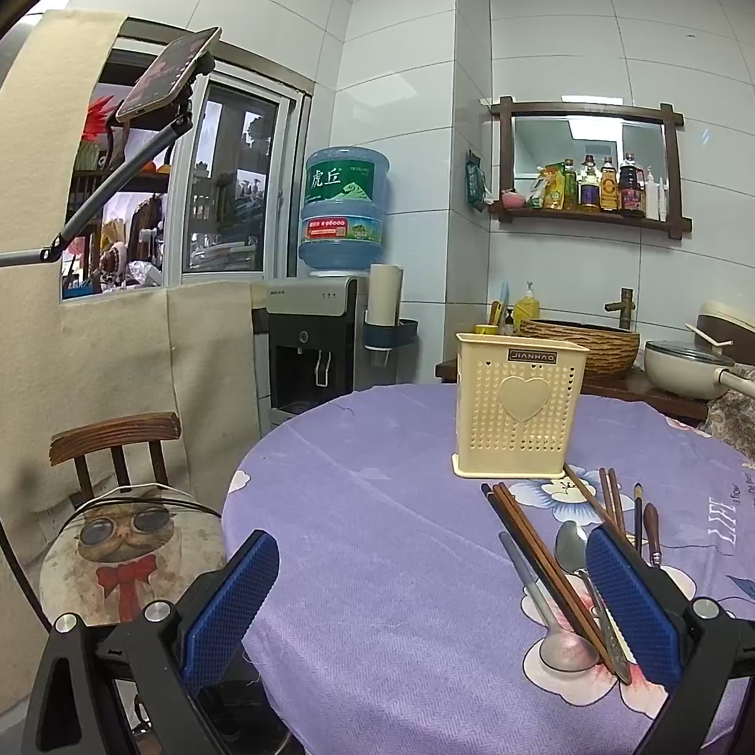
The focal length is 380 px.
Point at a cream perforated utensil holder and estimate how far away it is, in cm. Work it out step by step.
Position in the image: (519, 387)
Edges: (456, 405), (574, 410)
Size in pixels = √((574 − 456)² + (410 − 405)²) = 118 px
True size ≈ 13.2 cm
Distance = focal length × true size / size in pixels = 380 × 13.2 / 118 = 42.5 cm
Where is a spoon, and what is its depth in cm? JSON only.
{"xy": [564, 649], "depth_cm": 19.9}
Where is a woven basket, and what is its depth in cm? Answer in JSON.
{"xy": [612, 348], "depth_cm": 95.5}
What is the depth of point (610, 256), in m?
1.215
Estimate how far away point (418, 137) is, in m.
0.992
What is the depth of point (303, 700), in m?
0.163
